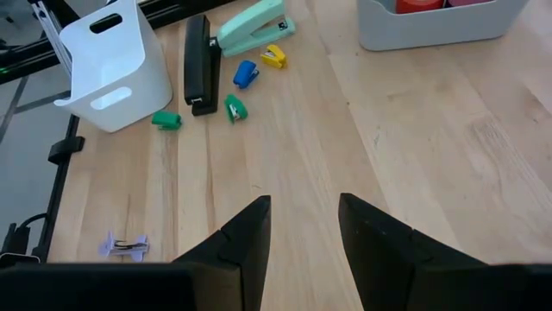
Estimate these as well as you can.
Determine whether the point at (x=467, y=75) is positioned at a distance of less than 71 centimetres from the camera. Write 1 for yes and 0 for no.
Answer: 1
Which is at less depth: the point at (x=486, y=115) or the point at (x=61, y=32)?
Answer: The point at (x=486, y=115).
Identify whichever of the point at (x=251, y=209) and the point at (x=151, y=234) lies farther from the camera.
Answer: The point at (x=151, y=234).
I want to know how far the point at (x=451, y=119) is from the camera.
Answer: 30.9 centimetres.
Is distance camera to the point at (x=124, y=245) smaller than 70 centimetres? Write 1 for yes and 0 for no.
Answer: 1
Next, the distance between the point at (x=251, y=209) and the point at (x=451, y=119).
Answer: 30.4 centimetres.
